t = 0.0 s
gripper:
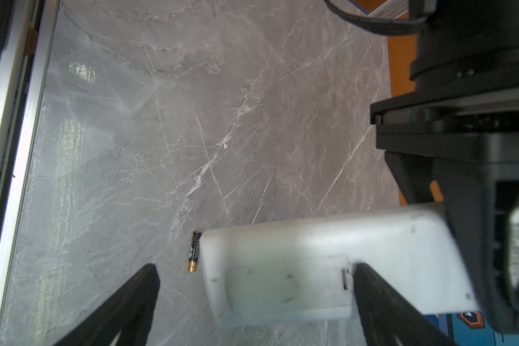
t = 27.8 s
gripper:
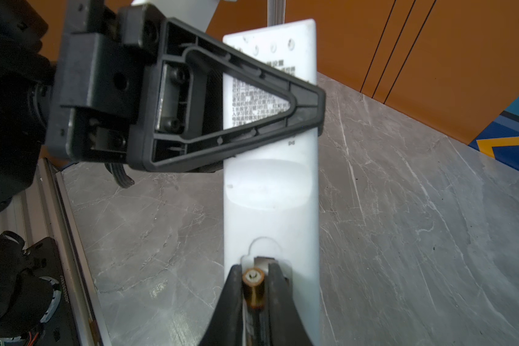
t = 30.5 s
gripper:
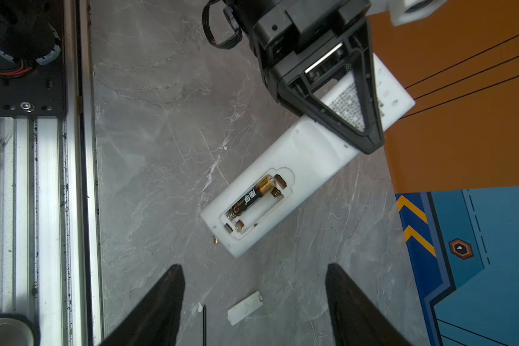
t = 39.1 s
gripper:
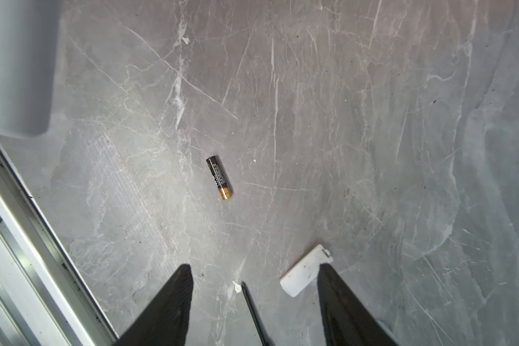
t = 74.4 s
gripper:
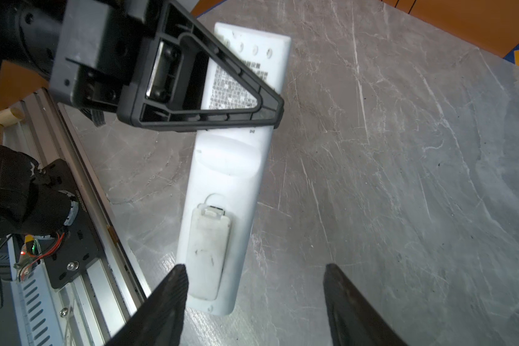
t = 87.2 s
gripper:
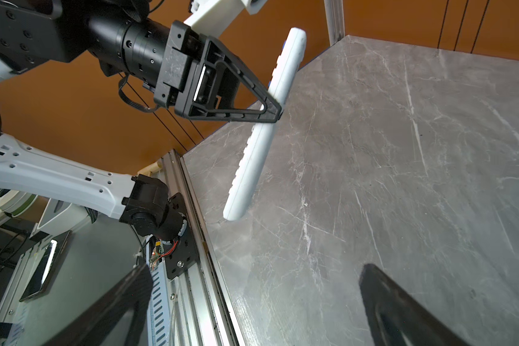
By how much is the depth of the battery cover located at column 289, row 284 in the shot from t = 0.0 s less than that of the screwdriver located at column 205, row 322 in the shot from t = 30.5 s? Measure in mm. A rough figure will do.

223 mm

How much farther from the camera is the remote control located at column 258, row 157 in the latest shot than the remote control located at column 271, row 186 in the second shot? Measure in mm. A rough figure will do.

102 mm

